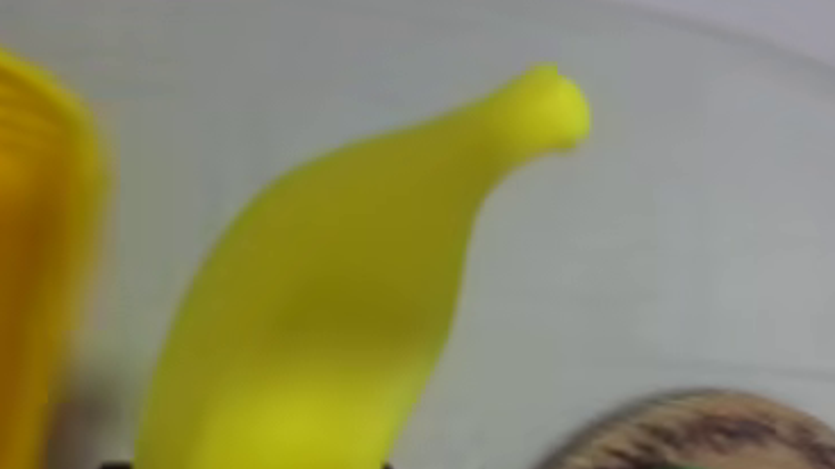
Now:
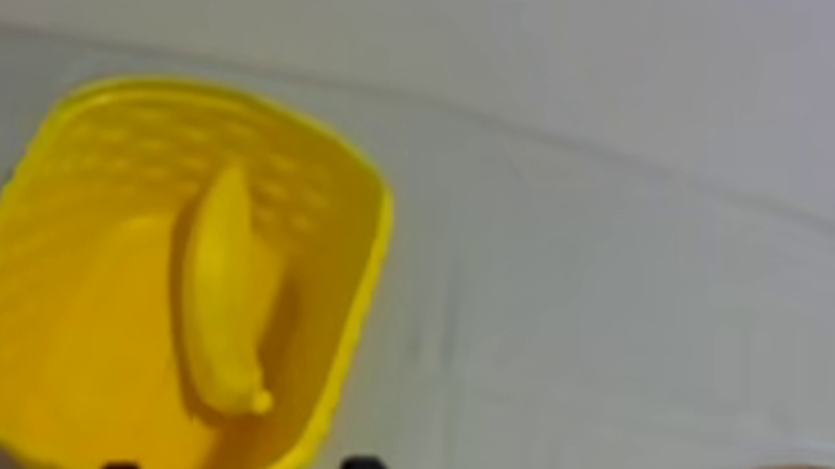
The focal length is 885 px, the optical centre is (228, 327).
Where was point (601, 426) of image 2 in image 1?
[452, 354]
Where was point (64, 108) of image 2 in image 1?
out of view
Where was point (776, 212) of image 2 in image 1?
[711, 36]
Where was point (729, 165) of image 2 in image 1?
out of view
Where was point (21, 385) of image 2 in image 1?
out of view
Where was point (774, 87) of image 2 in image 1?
out of view
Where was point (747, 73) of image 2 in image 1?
out of view
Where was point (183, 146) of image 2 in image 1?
out of view
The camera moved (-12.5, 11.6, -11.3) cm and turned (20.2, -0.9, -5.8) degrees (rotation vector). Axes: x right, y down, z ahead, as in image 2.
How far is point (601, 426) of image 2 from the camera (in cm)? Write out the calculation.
In image 1: (452, 354)
Lens distortion: too large to triangulate
Estimated depth ≈ 52.7 cm
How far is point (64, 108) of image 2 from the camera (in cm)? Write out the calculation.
In image 1: out of view, so can't triangulate
Estimated depth ≈ 46.9 cm
